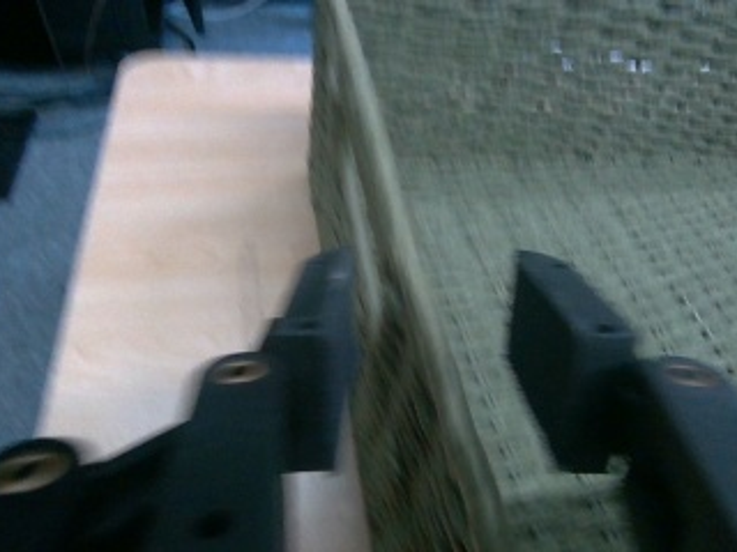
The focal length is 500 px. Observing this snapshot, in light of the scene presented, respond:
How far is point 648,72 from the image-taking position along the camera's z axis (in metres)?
0.297

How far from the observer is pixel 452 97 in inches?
11.22

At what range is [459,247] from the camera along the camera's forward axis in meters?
0.270

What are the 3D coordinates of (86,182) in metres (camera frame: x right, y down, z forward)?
(-0.631, -0.209, 1.140)

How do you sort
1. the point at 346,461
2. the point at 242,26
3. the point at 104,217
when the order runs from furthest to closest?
1. the point at 242,26
2. the point at 104,217
3. the point at 346,461

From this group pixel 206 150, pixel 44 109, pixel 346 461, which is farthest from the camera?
pixel 44 109

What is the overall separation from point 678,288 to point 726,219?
0.271ft

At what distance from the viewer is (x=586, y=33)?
27.3 centimetres

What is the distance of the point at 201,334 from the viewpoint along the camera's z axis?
228mm

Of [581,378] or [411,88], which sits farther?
[411,88]

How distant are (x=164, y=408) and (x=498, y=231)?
0.626 ft

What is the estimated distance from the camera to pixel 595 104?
306mm

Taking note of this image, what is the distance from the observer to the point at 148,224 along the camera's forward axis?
267 millimetres

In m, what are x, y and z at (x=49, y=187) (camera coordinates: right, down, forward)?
(-0.701, -0.196, 1.121)

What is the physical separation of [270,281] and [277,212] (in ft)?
0.162

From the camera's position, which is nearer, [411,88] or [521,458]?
[521,458]

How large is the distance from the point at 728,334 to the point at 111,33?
4.773ft

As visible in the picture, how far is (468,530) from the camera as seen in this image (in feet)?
0.250

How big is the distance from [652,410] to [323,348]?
0.155 feet

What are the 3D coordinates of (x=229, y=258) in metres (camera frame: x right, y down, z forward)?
(-0.071, -0.009, 0.258)

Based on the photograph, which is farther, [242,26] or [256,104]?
[242,26]

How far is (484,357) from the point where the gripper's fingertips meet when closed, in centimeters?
12.5

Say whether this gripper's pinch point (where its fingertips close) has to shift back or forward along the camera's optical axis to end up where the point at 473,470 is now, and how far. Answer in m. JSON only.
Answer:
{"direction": "back", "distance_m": 0.037}

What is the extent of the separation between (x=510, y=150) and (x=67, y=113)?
132.5 centimetres

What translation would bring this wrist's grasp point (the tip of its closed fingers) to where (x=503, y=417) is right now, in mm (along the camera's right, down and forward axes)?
(43, 53, 97)

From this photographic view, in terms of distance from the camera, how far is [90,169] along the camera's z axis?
45.99 inches

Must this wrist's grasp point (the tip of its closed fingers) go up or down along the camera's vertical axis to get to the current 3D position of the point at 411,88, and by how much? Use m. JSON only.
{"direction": "up", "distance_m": 0.112}
